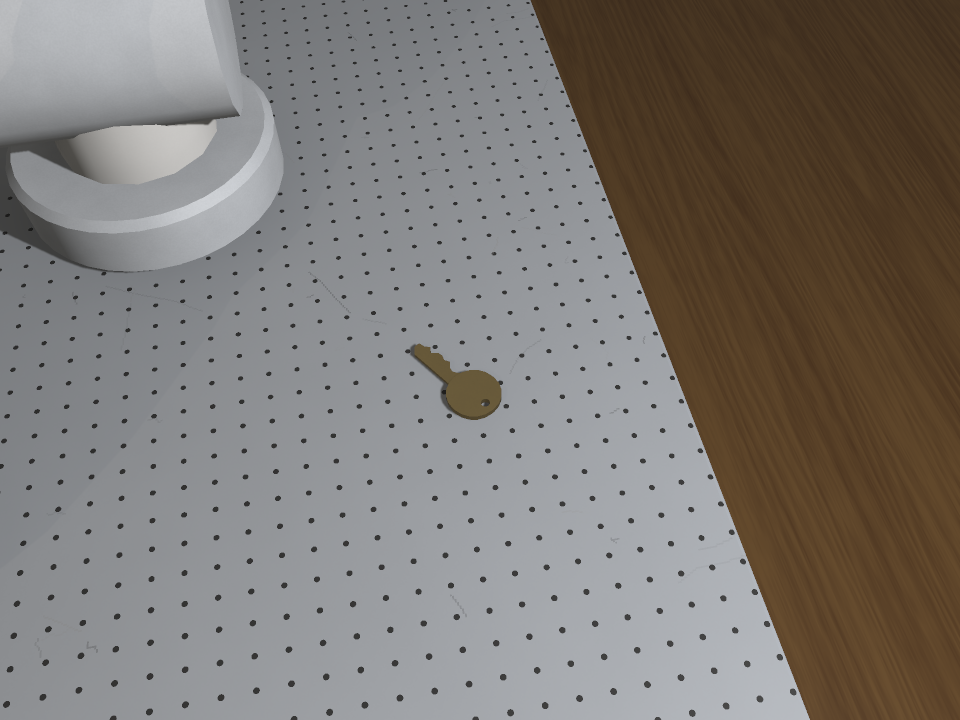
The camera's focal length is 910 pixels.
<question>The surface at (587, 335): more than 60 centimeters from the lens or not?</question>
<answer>No</answer>
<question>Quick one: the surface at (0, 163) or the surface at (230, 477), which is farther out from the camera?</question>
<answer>The surface at (0, 163) is the farther one.</answer>
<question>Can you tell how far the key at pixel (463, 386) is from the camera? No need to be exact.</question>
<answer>The key at pixel (463, 386) sits about 40 centimeters away.</answer>
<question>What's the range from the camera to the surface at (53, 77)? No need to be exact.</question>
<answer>I'd say 37 centimeters.</answer>
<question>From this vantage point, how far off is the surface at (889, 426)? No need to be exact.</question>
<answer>It's 134 centimeters away.</answer>
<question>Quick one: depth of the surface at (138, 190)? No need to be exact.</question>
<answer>Estimated at 43 centimeters.</answer>
